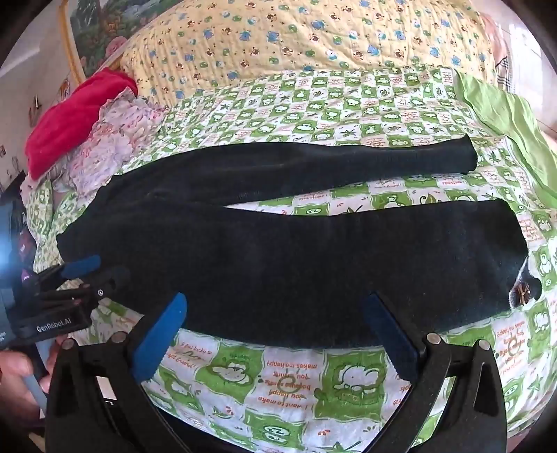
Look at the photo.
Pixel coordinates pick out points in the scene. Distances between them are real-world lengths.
<question>Between the spot at (158, 178) and the spot at (312, 124), what's the distance?</question>
<answer>30.1 centimetres</answer>
<question>how far away is the spot at (162, 164) from the spot at (103, 306)</question>
<answer>29.7 centimetres</answer>
<question>Guess how far the spot at (312, 124) is from the lens.</question>
<answer>36.2 centimetres</answer>
<question>Which lies at the greater depth: the spot at (276, 174) or the spot at (189, 180)?</question>
<answer>The spot at (189, 180)</answer>
<question>In terms of distance to the camera, which is greater: the spot at (100, 161) or the spot at (158, 178)?</question>
<answer>The spot at (100, 161)</answer>
<question>Has the spot at (162, 164) got more than 70 centimetres of space between it and the camera? (yes/no)</question>
<answer>No</answer>
<question>How far does the spot at (103, 306) lie from the point of view of this shot?</question>
<answer>17.2 centimetres</answer>
